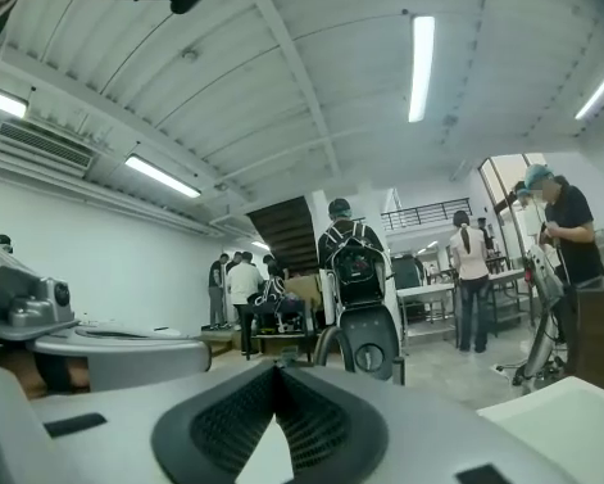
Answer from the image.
point (402, 120) depth (from camera) ... 7 feet
front-most of point (334, 338), point (260, 299) ... point (334, 338)
point (231, 247) observed depth ... 15 feet
point (231, 247) ↔ point (128, 277) distance ... 9 feet
depth margin point (176, 270) over point (169, 95) ... 6 feet
point (334, 338) distance from point (260, 299) ... 8 feet
